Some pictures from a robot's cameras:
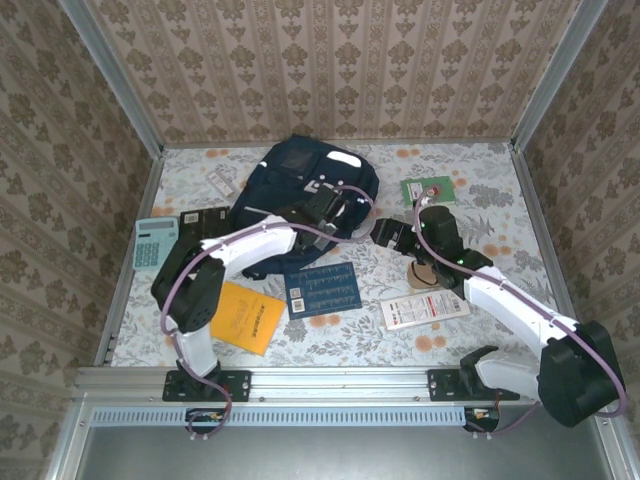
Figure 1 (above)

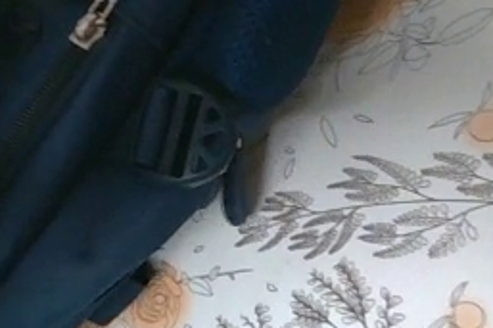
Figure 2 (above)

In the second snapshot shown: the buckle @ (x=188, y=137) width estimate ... 34 mm
